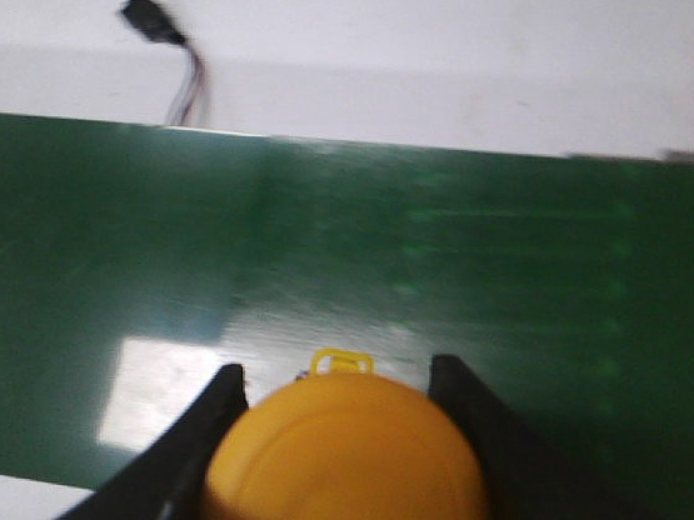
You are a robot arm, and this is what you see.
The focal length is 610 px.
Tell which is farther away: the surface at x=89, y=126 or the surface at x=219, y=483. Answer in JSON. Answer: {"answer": "surface at x=89, y=126"}
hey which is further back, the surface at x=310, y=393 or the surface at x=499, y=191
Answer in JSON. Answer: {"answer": "surface at x=499, y=191"}
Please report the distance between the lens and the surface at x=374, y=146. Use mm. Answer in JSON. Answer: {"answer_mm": 247}
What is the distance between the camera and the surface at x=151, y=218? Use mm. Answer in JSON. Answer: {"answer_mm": 252}
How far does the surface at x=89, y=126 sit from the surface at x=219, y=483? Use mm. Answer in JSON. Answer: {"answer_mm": 226}
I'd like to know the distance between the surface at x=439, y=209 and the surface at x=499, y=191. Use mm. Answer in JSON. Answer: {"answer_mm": 24}
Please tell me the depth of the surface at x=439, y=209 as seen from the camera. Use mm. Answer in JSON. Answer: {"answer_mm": 238}
